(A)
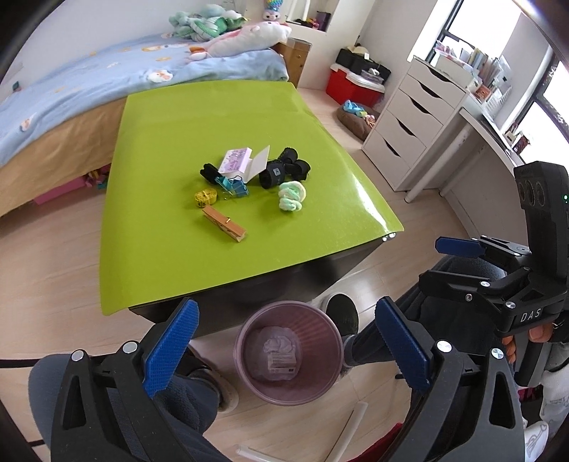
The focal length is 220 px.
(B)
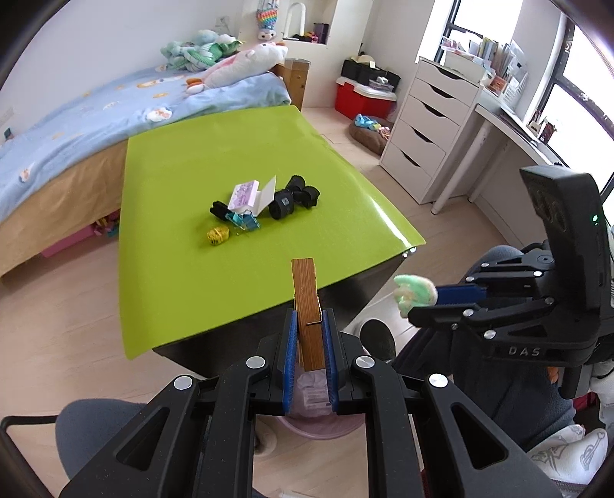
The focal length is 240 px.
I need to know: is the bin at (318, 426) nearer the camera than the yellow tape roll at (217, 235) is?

No

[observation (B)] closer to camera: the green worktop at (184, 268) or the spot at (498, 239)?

The green worktop at (184, 268)

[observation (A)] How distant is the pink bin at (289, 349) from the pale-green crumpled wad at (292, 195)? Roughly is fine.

42 cm

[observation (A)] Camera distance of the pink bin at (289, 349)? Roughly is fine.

52 cm

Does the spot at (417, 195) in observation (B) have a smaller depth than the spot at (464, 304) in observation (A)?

No

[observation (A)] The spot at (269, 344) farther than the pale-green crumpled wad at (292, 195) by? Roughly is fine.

24 cm

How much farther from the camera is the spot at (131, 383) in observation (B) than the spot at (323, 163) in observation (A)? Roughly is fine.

7 cm

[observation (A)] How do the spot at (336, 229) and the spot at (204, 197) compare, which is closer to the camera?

The spot at (204, 197)

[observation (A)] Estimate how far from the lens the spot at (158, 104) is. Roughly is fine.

38 cm

